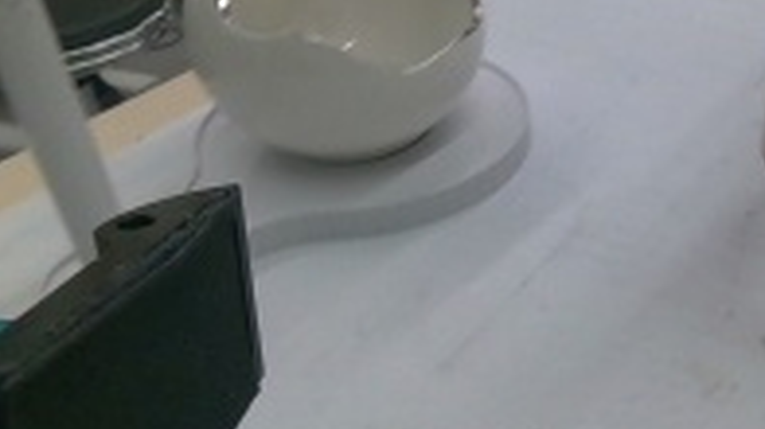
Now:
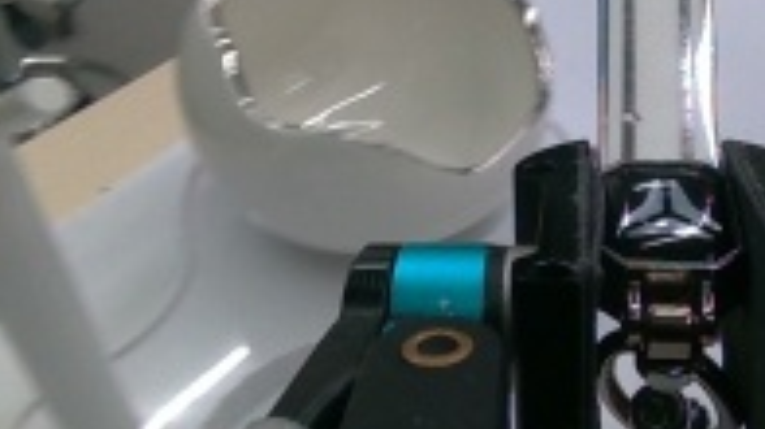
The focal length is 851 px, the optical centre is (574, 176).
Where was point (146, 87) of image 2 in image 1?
[180, 83]
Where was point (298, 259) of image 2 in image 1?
[283, 169]
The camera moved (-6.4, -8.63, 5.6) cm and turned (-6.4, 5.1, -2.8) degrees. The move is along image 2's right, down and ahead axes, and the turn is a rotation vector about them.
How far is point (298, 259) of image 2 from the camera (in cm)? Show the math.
Same point in image 1: (283, 169)
Lens distortion: small
With the camera's turn undone = (283, 169) rotated by (6.4, -5.1, 2.8) degrees = (196, 55)
Shift in y = 55 - 259 = -204 px
Pixels from centre = 55 - 176 = -121 px
Depth = (focal length * move down - pixels from centre * move ahead) / shift = (851 * (-8.63) - (-121) * 5.6) / (-204) = (-7344.13 - (-677.6)) / (-204) = -6666.53 / (-204) = 32.7 cm
